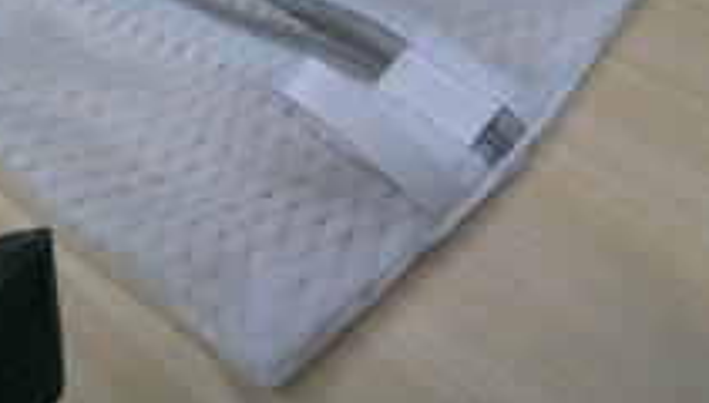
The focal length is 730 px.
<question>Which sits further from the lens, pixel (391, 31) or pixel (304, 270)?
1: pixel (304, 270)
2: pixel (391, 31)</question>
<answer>2: pixel (391, 31)</answer>
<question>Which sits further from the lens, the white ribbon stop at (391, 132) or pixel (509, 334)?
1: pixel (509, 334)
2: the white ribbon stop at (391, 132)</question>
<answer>2: the white ribbon stop at (391, 132)</answer>
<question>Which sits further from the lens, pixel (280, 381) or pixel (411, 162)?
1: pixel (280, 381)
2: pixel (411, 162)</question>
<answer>2: pixel (411, 162)</answer>
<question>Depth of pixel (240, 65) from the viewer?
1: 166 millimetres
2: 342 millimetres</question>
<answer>1: 166 millimetres</answer>
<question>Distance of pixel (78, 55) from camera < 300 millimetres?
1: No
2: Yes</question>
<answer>2: Yes</answer>
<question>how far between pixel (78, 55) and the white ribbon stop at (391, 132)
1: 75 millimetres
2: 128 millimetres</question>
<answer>1: 75 millimetres</answer>
